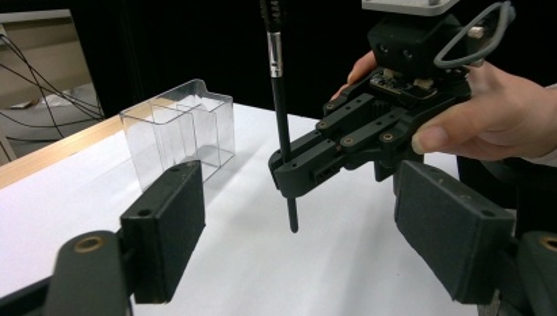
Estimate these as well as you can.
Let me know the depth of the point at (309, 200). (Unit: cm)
34.0
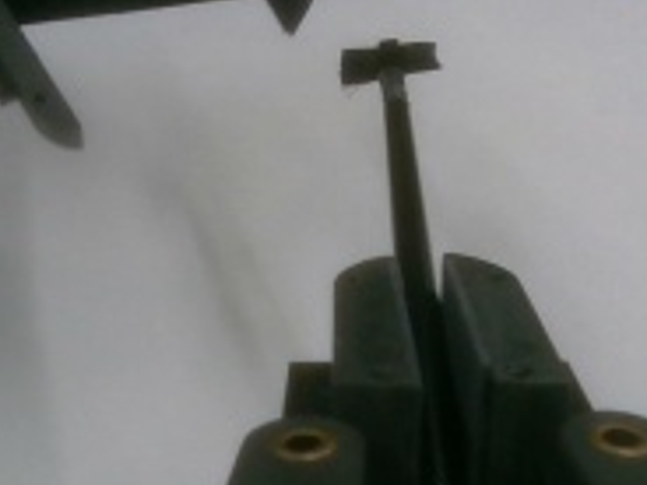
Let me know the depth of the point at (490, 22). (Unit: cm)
48.3
